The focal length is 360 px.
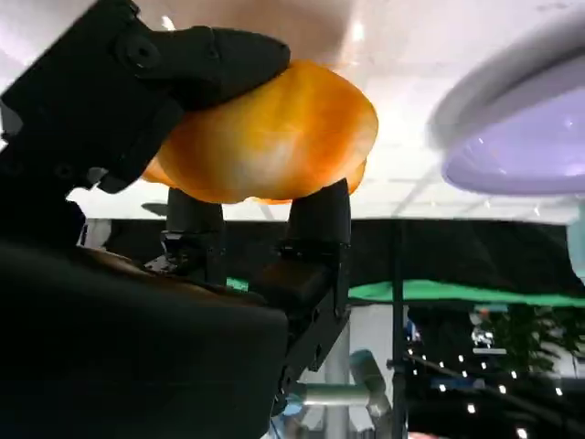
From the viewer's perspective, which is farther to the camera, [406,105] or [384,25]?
[406,105]

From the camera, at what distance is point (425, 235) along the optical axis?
82.7cm

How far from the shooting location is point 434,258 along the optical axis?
2.700 feet

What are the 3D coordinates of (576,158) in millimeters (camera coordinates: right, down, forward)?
(206, -47, 257)

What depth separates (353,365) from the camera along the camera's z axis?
1376 millimetres

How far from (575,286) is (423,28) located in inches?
38.26

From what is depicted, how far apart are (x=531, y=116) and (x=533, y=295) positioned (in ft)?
2.658

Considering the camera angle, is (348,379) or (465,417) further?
(465,417)

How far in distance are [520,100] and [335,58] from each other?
8.6 centimetres

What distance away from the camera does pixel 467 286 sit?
83.6cm

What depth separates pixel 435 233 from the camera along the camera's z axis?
83.2 centimetres

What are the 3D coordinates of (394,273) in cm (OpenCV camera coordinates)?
(21.2, 10.6, 74.7)

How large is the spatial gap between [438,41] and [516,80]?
56 millimetres

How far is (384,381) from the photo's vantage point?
132.8cm

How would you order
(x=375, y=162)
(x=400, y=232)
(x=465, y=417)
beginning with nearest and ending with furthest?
(x=375, y=162)
(x=400, y=232)
(x=465, y=417)

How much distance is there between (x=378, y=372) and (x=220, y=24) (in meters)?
1.416

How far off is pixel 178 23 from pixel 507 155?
0.232 meters

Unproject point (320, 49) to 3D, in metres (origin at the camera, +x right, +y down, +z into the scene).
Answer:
(0.012, -0.078, 0.160)

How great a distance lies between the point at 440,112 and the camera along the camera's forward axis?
212mm

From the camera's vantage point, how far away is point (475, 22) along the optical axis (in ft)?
0.467

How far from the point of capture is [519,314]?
154.67 inches

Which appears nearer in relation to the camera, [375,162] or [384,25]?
[384,25]

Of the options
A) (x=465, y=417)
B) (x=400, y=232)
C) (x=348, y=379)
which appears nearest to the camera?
(x=400, y=232)
